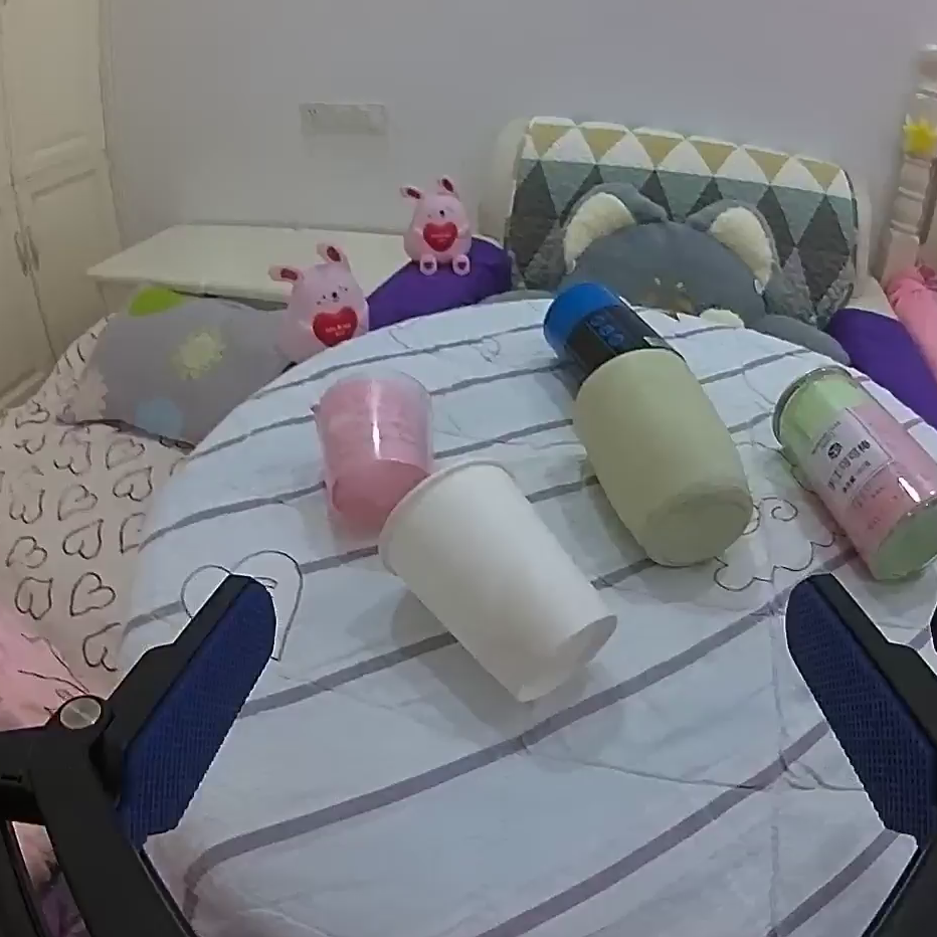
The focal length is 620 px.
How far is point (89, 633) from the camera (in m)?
0.674
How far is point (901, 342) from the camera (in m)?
0.889
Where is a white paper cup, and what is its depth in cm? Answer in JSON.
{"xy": [464, 540], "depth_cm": 24.0}
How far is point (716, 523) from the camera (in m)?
0.293
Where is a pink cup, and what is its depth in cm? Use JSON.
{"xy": [375, 426], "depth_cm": 31.1}
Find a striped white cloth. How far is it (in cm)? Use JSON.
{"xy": [653, 845], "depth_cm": 18.3}
